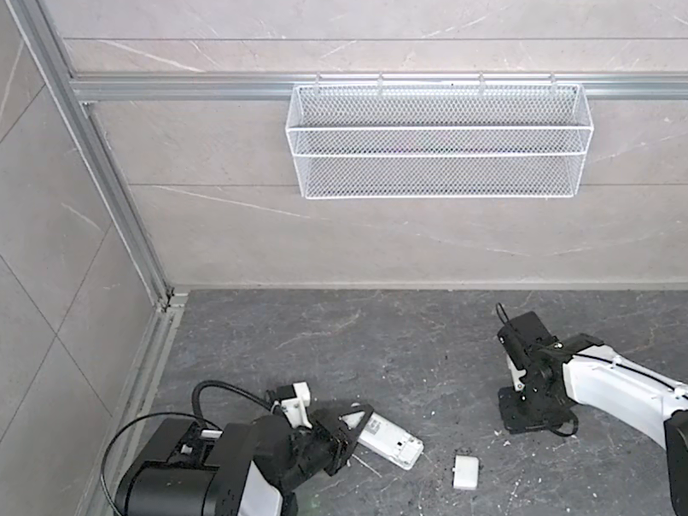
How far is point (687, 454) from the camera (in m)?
0.560
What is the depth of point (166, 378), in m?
1.100
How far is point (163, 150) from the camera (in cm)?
102.9
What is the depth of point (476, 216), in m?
1.137
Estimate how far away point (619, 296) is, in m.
1.228
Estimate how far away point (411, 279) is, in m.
1.251
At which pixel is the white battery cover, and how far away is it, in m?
(464, 474), 0.970 m
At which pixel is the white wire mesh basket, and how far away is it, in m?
(411, 150), 0.955 m
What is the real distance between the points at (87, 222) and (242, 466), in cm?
64.7
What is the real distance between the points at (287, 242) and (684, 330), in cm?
76.7
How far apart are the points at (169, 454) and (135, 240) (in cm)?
69.2
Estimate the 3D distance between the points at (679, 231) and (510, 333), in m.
0.513
